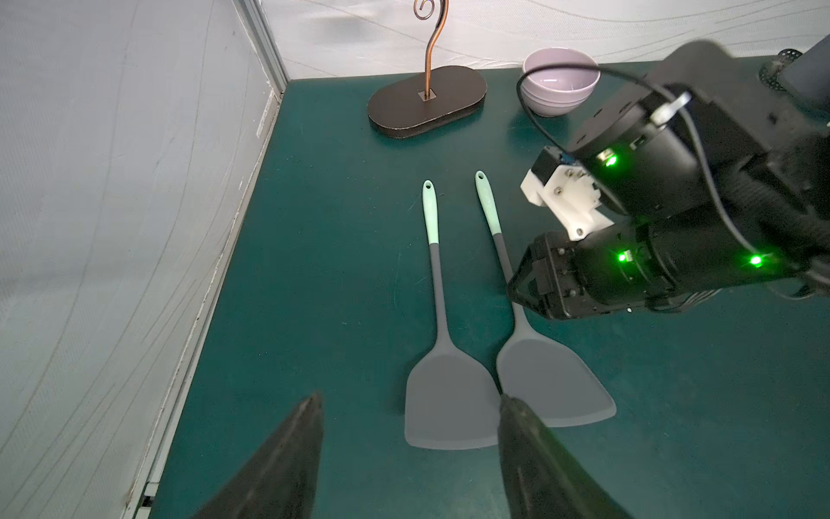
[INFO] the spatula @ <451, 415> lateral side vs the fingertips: right
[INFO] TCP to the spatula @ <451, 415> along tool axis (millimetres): 121
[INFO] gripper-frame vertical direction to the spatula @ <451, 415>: down
